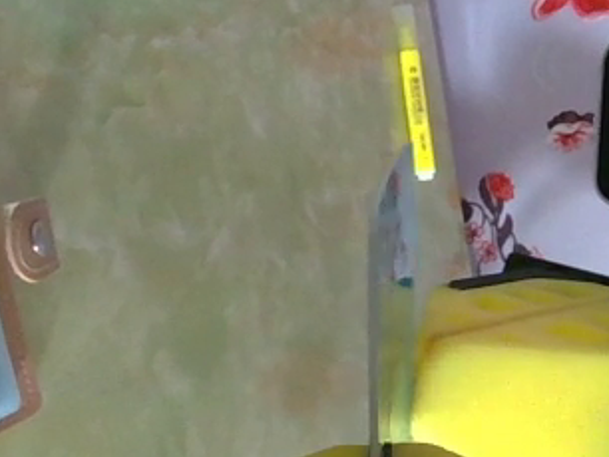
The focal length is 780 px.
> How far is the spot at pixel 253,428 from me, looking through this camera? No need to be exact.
35 centimeters.
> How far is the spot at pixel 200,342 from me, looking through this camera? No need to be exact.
33 centimeters.
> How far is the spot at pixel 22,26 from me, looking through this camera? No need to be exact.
26 centimeters.
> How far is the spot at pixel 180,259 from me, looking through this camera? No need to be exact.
32 centimeters.
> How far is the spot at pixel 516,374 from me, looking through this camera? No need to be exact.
12 centimeters.
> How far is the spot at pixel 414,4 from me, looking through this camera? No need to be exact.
64 centimeters.
